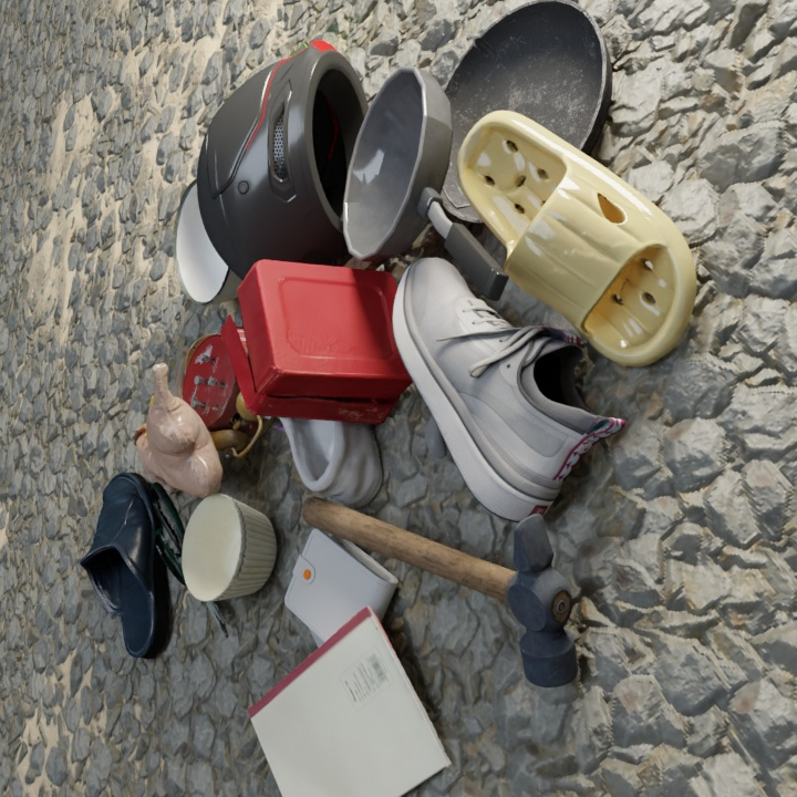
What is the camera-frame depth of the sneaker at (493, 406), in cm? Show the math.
Opposite edges: (413, 261), (553, 502)
Physical size across the line of sight: about 22.8 cm
Size in the image = sqrt((553 - 413)^2 + (502 - 261)^2) = 279 px
Focal length: about 1020 px
Depth = focal length * physical size / size in the image = 1020 * 22.8 / 279 = 83.4 cm
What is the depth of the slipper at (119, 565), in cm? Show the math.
Opposite edges: (118, 473), (151, 658)
Physical size across the line of sight: about 23.8 cm
Size in the image = sqrt((151 - 118)^2 + (658 - 473)^2) = 188 px
Depth = focal length * physical size / size in the image = 1020 * 23.8 / 188 = 129.1 cm
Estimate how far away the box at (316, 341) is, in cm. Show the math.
Opposite edges: (223, 341), (395, 341)
Physical size across the line of sight: about 16.2 cm
Size in the image = 395 - 223 = 172 px
Depth = focal length * physical size / size in the image = 1020 * 16.2 / 172 = 96.1 cm
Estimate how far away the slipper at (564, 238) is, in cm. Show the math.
Opposite edges: (462, 141), (688, 325)
Physical size across the line of sight: about 22.7 cm
Size in the image = sqrt((688 - 462)^2 + (325 - 141)^2) = 291 px
Depth = focal length * physical size / size in the image = 1020 * 22.7 / 291 = 79.6 cm
